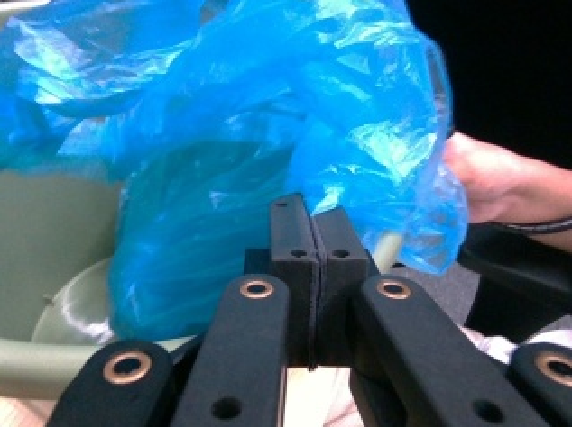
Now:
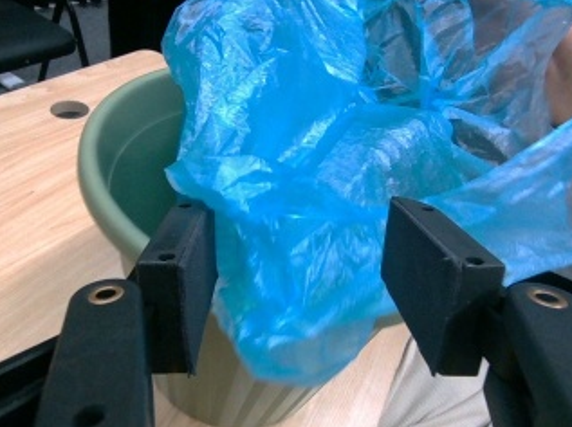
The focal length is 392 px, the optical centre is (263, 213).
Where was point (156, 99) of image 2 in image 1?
out of view
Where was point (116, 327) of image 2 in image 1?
on the gripper
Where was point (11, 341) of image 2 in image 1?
out of view
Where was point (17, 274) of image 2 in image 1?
out of view
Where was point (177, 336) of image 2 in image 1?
on the gripper
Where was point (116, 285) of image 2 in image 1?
on the gripper
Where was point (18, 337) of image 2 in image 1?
out of view
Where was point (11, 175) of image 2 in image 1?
out of view
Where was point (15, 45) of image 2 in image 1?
out of view
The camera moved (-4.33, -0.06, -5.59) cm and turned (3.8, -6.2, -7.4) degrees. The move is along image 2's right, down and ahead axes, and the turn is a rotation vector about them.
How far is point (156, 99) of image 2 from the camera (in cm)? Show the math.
Same point in image 1: out of view, so can't triangulate
Estimated depth ≈ 25.0 cm
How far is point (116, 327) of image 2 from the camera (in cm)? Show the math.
Same point in image 1: it moves with the camera, so can't triangulate
Estimated depth ≈ 6.2 cm
